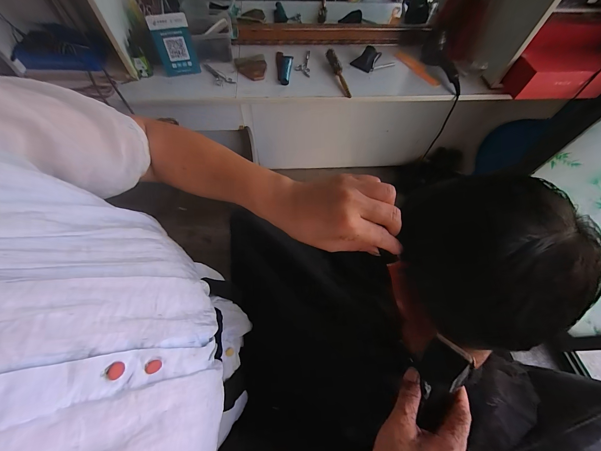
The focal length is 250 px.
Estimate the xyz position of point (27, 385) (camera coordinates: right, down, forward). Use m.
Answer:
(-0.141, 0.082, 0.130)

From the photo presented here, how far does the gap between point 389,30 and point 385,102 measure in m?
0.394

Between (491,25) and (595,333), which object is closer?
(491,25)

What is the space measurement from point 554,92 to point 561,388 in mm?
979

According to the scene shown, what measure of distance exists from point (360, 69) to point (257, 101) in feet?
1.415

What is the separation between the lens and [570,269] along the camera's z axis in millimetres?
201

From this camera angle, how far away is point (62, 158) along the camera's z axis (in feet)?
0.653

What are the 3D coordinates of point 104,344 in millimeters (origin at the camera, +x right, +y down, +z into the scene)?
(-129, 78, 166)

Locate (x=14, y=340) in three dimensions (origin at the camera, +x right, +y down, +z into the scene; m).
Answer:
(-0.148, 0.060, 0.130)

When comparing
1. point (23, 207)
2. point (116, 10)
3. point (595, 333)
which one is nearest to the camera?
point (23, 207)

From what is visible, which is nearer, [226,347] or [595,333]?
[226,347]

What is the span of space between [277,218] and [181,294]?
0.112m

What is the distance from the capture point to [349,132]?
105.0 centimetres

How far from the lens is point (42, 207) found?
17.1cm

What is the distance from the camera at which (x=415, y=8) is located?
1091mm

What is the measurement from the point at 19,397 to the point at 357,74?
3.787 feet

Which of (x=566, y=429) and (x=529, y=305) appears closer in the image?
(x=529, y=305)

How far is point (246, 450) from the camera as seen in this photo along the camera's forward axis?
34.7cm

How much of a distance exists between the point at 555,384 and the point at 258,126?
1.048 meters

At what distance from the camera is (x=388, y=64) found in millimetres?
1015

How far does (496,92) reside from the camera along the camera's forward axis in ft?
3.053

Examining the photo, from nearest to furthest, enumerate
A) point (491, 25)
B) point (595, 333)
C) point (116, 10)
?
point (116, 10) < point (491, 25) < point (595, 333)

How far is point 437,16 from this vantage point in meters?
1.071
